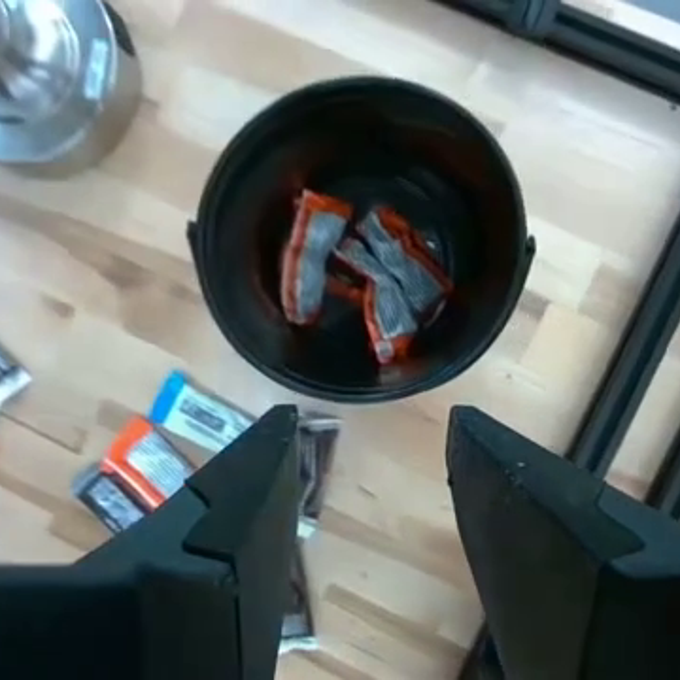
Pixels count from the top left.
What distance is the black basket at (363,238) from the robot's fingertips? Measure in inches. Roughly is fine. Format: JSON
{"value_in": 11}
